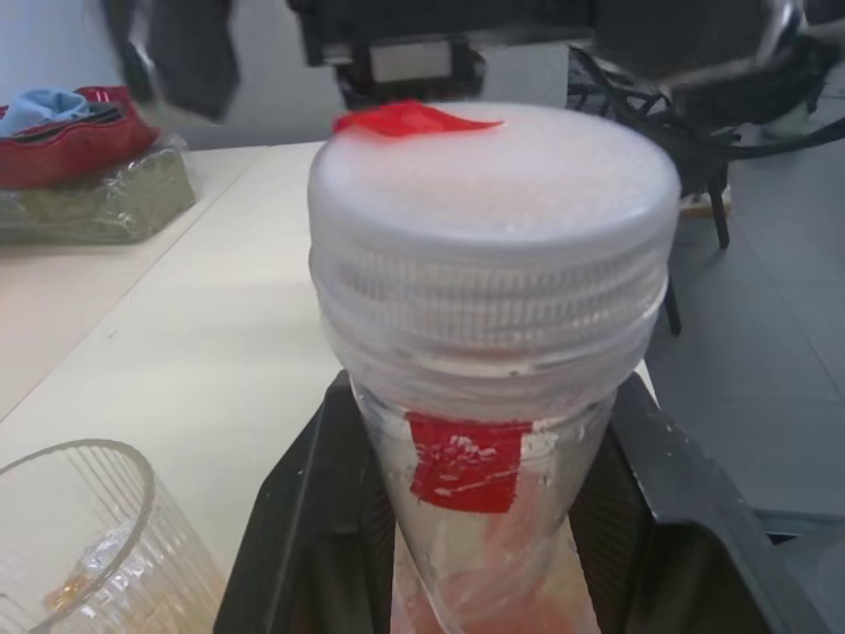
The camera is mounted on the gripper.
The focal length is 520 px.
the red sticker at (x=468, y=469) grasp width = 1.1cm
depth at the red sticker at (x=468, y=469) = 5.6cm
